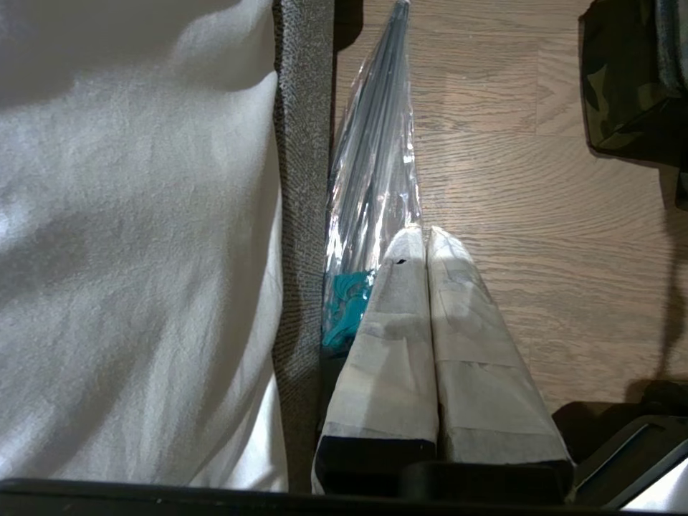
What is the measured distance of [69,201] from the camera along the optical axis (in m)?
0.11

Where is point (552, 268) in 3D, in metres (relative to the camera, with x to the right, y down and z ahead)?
(0.270, 0.014, 0.580)

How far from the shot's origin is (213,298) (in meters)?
0.17

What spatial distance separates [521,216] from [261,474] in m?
0.47

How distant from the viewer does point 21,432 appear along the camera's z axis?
3.88 inches

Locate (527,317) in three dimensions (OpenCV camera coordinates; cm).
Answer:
(23.7, 7.6, 58.1)

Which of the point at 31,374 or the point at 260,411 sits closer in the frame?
the point at 31,374

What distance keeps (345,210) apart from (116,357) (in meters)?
0.45

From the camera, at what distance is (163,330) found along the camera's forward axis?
0.475ft

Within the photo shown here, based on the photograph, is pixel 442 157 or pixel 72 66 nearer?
pixel 72 66

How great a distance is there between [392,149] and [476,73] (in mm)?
157

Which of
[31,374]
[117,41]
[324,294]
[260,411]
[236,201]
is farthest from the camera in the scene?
[324,294]

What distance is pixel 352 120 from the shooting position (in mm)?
596

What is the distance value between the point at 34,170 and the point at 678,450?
0.41 metres

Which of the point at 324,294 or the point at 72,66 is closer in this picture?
the point at 72,66

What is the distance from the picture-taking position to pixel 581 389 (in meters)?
0.57

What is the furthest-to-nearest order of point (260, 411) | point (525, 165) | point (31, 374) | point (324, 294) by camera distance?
point (525, 165) → point (324, 294) → point (260, 411) → point (31, 374)

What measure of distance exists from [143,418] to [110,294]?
1.54 inches

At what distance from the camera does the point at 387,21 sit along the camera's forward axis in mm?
607

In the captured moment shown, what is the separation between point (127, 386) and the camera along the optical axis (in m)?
0.13

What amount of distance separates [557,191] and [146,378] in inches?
22.52

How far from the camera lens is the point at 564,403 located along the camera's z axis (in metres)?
0.57

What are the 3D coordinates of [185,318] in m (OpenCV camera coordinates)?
(-0.051, 0.020, 0.155)
